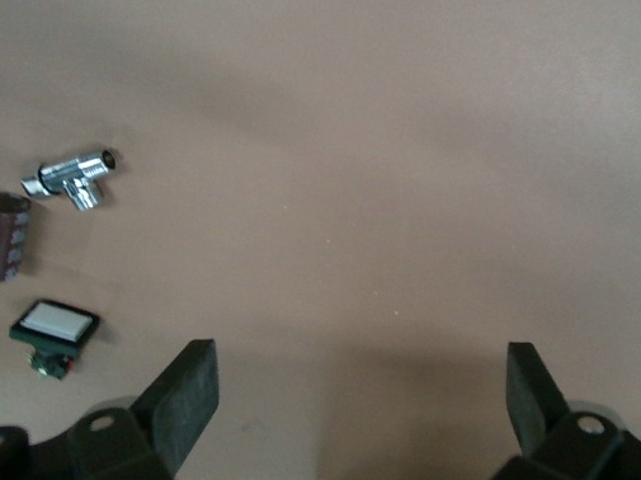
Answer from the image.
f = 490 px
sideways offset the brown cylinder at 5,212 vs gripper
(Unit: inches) 10.3 to the left
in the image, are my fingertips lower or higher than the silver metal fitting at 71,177 lower
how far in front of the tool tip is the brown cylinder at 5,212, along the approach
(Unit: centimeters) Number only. 18.2
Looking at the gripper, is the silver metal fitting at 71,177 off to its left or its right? left
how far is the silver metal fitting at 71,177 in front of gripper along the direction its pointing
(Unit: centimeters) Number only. 17.9
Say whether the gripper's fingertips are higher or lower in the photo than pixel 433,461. higher
